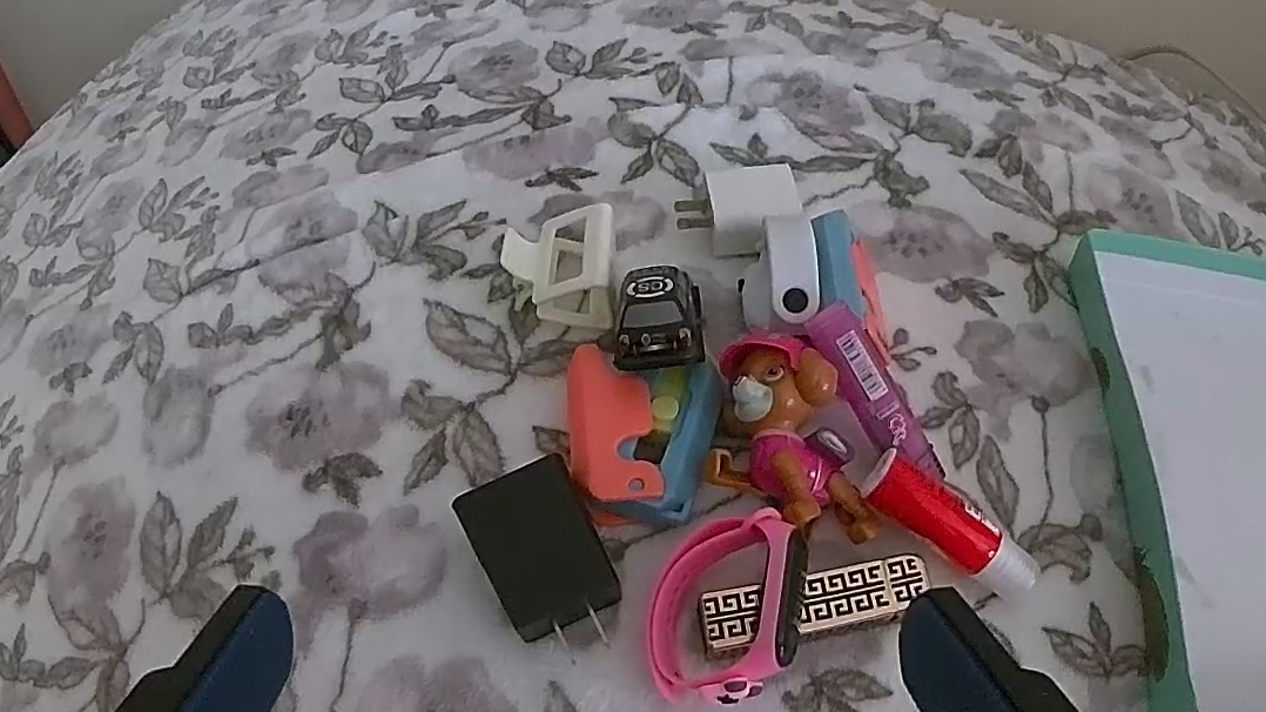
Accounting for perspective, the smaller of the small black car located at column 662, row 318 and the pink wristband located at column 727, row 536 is the small black car.
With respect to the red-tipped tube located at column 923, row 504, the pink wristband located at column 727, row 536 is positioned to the left in the frame.
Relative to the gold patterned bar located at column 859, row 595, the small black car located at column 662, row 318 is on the left in the image.
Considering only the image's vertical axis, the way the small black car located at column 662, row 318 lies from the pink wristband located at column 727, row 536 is up.
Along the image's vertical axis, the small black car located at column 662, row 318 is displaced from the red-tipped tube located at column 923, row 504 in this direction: up.
